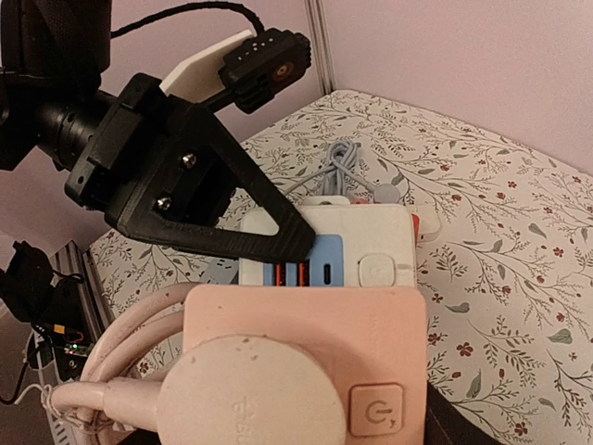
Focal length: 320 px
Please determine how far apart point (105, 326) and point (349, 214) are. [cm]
41.1
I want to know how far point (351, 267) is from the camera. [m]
0.134
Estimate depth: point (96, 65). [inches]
5.4
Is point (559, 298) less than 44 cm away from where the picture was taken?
Yes.
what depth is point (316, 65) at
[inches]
30.0
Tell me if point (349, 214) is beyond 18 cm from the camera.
No.
